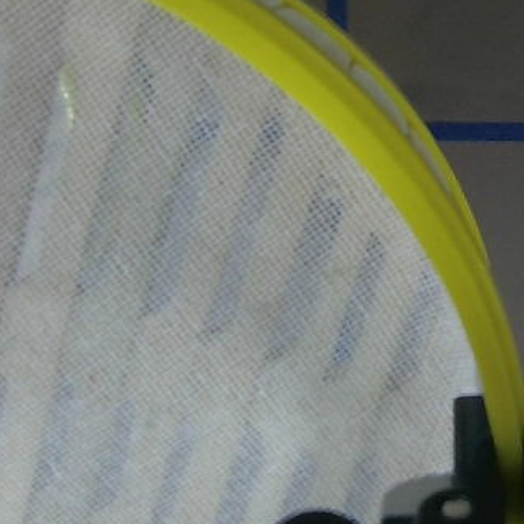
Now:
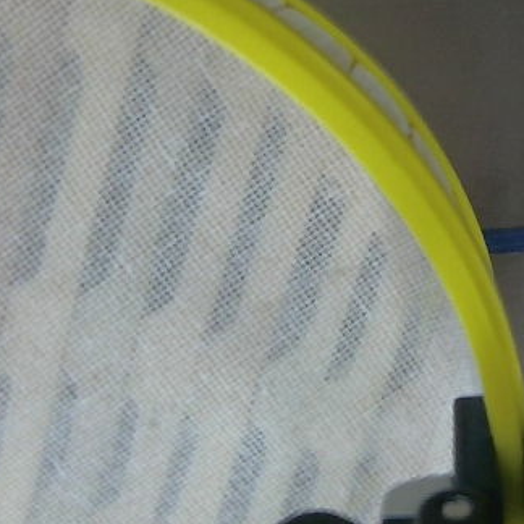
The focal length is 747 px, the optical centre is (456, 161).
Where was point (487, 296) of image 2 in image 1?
moved
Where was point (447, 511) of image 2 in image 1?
on the gripper
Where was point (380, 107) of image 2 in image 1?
moved
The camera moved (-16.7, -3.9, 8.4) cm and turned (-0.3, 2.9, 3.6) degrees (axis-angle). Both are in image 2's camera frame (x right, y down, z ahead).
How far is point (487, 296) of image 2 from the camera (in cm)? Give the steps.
Match in image 1: it moved, so can't triangulate
Depth ≈ 13.8 cm
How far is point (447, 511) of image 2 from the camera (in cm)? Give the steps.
Match in image 1: it moves with the camera, so can't triangulate
Depth ≈ 11.1 cm
